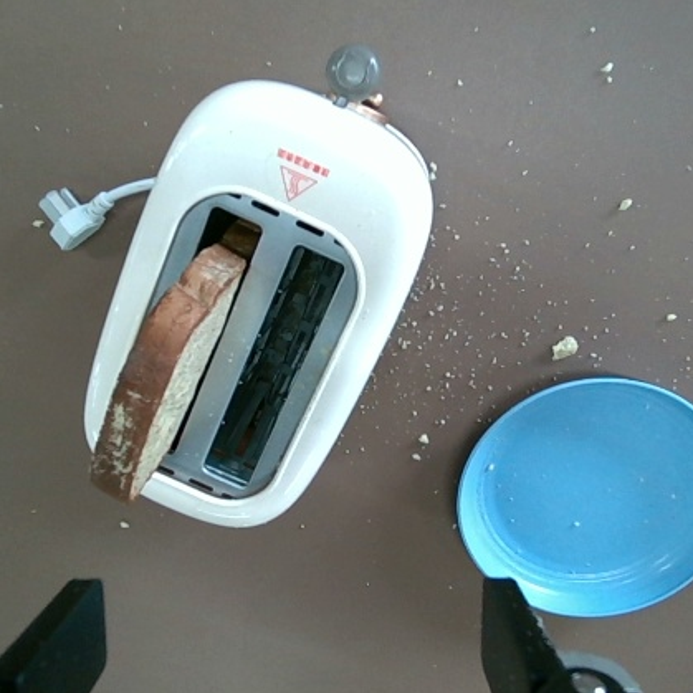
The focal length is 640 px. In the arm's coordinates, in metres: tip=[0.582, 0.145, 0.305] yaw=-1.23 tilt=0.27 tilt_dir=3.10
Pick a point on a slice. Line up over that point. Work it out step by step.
Slice: pixel (177, 334)
Spot straight below the gripper: (347, 375)
Offset right in the picture ≈ -0.057 m
Offset up in the picture ≈ 0.039 m
Picture right, in the arm's axes = (cos(yaw), sin(yaw)) = (cos(-1.23), sin(-1.23)) = (0.334, -0.942)
Picture up, in the arm's axes = (-sin(yaw), cos(yaw)) = (0.942, 0.334)
Move = offset right × picture right + offset up × picture up = -0.057 × (0.334, -0.942) + 0.039 × (0.942, 0.334) = (0.018, 0.067) m
Target = tip + move = (0.582, 0.145) + (0.018, 0.067) = (0.600, 0.212) m
Distance to move = √(0.018² + 0.067²) = 0.069 m
Lined up before moving (within 0.02 m)? 0.069 ≥ 0.02, so no
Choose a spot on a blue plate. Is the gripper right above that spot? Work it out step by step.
Blue plate: pixel (601, 487)
Spot straight below the gripper: (347, 375)
Offset right in the picture ≈ 0.178 m
Offset up in the picture ≈ -0.146 m
Picture right, in the arm's axes = (cos(yaw), sin(yaw)) = (cos(-1.23), sin(-1.23)) = (0.334, -0.942)
Picture up, in the arm's axes = (-sin(yaw), cos(yaw)) = (0.942, 0.334)
Move = offset right × picture right + offset up × picture up = 0.178 × (0.334, -0.942) + (-0.146) × (0.942, 0.334) = (-0.078, -0.216) m
Target = tip + move = (0.582, 0.145) + (-0.078, -0.216) = (0.504, -0.071) m
Distance to move = √((-0.078)² + (-0.216)²) = 0.230 m
Lined up (within 0.02 m)? 0.230 ≥ 0.02, so no
